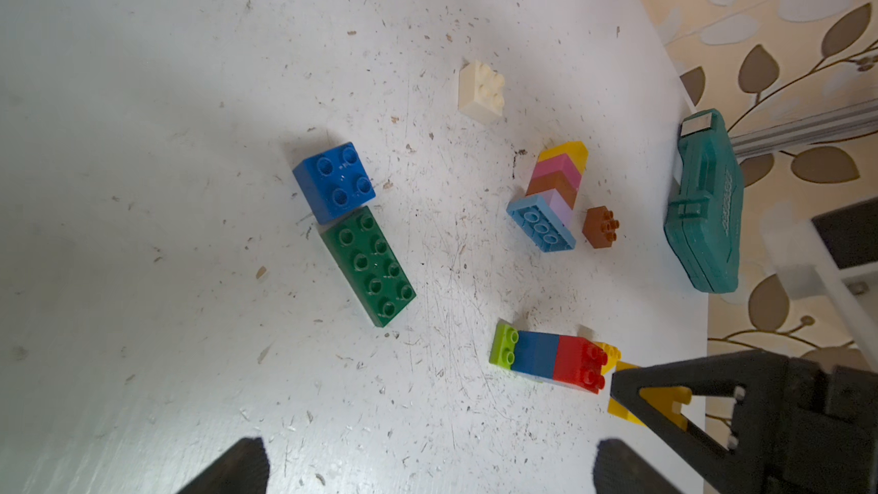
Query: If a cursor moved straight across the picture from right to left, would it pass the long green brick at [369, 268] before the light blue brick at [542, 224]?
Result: no
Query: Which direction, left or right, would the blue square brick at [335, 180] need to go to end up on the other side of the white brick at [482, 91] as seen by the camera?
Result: right
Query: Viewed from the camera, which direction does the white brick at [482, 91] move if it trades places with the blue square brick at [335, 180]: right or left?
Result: left
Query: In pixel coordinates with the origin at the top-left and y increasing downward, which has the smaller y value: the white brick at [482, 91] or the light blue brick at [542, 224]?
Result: the white brick
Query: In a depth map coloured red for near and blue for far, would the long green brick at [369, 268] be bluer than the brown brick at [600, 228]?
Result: no
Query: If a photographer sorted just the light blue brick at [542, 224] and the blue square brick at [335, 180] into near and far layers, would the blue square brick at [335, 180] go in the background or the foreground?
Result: the foreground
